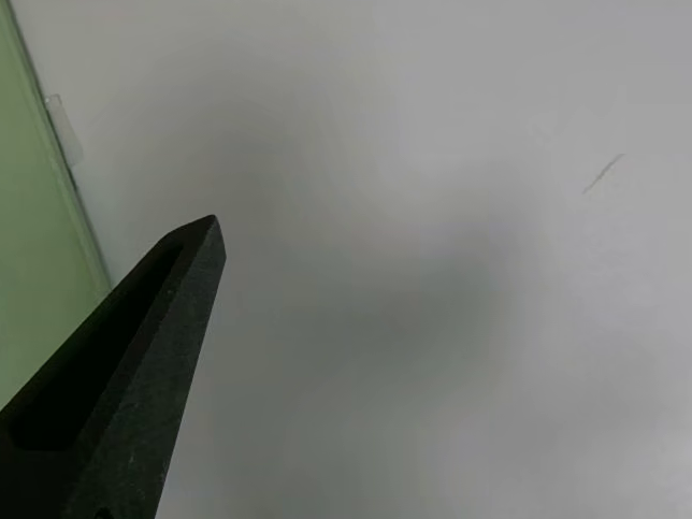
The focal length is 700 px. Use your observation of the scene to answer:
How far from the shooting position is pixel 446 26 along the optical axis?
0.28 meters

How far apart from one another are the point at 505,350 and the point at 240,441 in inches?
4.40

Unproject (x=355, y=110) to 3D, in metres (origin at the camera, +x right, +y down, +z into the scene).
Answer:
(0.004, -0.060, 0.283)

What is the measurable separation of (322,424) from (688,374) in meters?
0.14

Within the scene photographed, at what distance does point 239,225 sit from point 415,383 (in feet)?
0.31

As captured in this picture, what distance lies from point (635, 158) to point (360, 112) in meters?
0.11

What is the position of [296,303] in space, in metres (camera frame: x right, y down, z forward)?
(-0.019, 0.018, 0.283)

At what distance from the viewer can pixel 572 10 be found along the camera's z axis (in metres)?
0.27

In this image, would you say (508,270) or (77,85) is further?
(77,85)

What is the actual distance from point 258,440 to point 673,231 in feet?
0.59

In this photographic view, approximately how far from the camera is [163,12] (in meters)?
0.30

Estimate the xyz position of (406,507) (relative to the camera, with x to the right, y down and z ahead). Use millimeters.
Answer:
(24, 96, 268)

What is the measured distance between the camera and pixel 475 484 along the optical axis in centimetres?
26.2

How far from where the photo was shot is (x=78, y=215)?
304mm

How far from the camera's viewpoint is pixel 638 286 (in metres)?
0.25

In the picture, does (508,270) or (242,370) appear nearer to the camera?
(508,270)

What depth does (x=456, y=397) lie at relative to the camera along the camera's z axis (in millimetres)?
266

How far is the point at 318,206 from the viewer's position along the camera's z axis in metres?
0.28

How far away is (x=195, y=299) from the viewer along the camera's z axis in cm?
10.9

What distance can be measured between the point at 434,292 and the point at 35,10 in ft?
0.69
